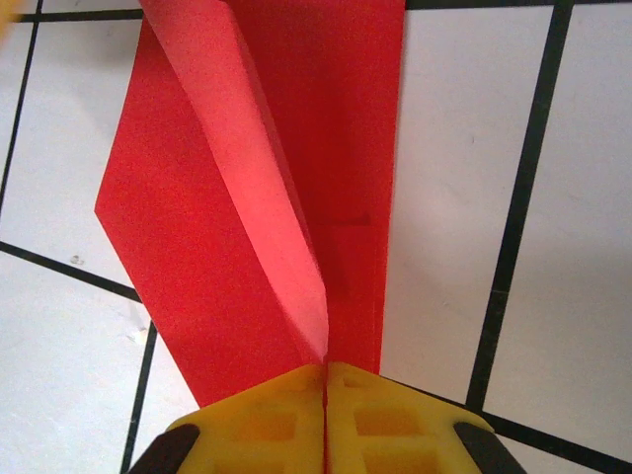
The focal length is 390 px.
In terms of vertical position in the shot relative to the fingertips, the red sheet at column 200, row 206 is further up.
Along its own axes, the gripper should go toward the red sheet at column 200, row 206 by 4 cm to the left and 3 cm up.
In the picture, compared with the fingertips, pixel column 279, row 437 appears lower.
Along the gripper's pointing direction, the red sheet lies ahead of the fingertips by 5 cm.
